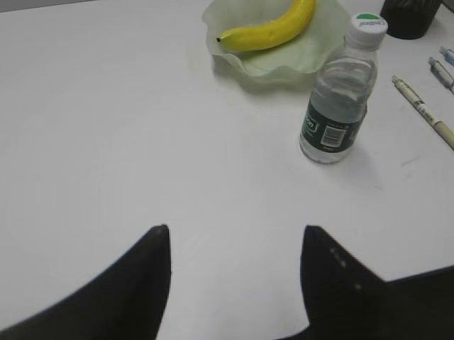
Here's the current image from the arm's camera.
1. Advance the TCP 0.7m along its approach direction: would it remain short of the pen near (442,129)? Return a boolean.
False
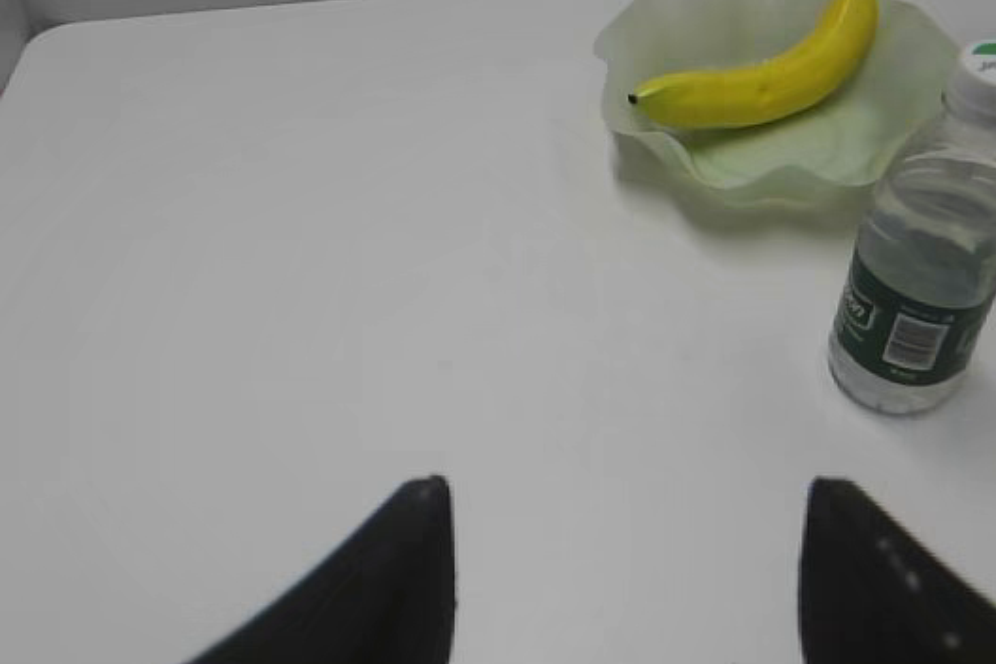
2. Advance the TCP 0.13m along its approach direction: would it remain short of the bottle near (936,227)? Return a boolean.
True
